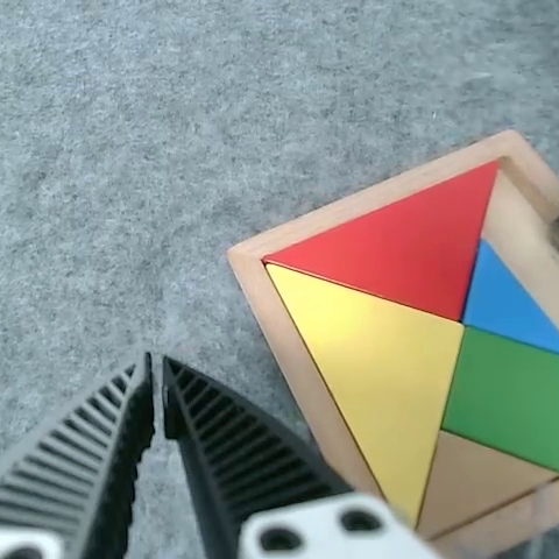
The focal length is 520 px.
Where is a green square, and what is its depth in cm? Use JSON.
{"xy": [517, 397], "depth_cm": 16.9}
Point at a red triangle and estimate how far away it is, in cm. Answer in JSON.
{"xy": [402, 250], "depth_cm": 19.5}
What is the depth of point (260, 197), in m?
0.215
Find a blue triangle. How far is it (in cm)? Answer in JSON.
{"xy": [506, 305], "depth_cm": 18.2}
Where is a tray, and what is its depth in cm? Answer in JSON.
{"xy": [367, 206], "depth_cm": 20.4}
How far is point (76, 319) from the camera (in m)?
0.204
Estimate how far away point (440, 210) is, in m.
0.199
